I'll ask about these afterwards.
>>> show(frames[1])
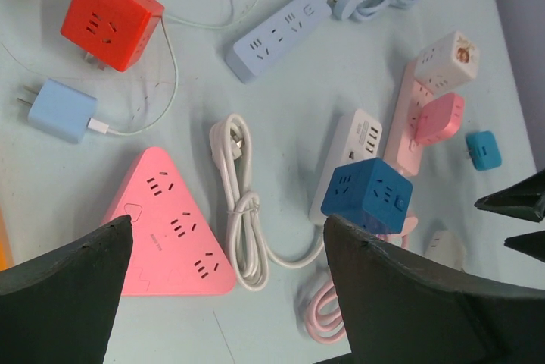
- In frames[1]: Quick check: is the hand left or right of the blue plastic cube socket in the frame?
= left
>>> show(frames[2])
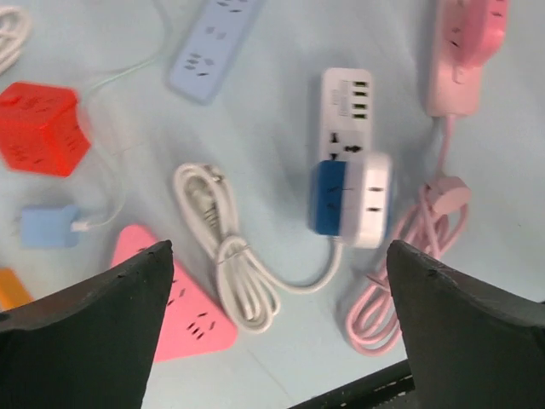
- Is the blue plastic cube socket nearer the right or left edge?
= left
